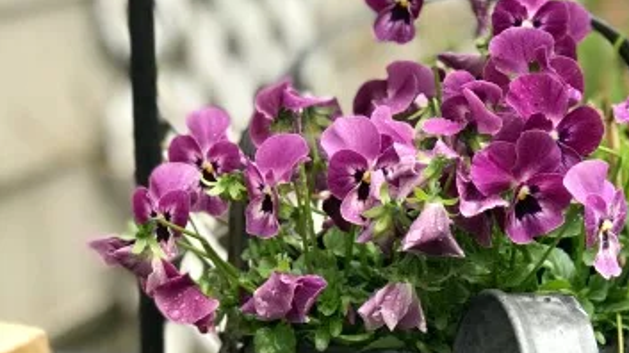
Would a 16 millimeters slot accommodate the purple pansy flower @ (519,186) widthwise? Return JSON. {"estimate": false}
